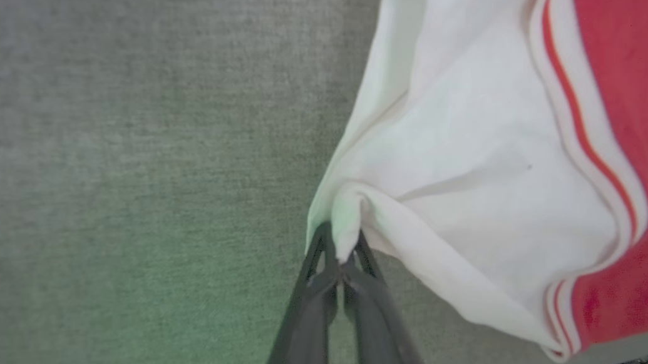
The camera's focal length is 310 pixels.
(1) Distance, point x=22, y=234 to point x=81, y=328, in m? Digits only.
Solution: 0.037
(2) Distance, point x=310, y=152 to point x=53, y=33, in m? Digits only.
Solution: 0.087
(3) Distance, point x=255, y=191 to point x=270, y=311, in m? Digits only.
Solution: 0.045
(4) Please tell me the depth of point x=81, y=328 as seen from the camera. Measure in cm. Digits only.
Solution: 10.8
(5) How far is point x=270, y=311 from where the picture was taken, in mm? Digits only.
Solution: 114
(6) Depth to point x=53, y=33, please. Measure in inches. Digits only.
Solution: 3.7
